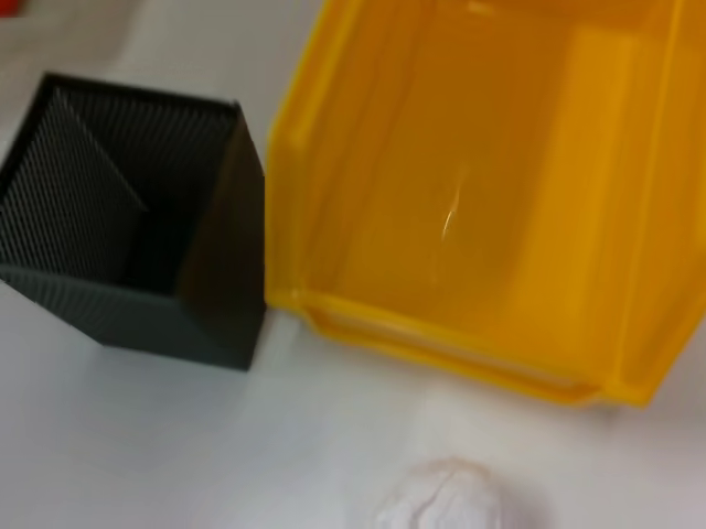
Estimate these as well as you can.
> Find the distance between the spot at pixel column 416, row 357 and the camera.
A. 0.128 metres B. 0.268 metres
B. 0.268 metres
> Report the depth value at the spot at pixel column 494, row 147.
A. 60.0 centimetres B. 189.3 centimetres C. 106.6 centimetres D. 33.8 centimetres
D. 33.8 centimetres
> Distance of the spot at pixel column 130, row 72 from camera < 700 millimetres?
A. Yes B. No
A. Yes
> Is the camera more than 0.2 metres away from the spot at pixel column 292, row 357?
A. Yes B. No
A. Yes
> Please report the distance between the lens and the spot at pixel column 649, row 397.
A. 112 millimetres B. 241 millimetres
B. 241 millimetres
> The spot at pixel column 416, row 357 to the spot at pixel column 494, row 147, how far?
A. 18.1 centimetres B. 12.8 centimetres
B. 12.8 centimetres
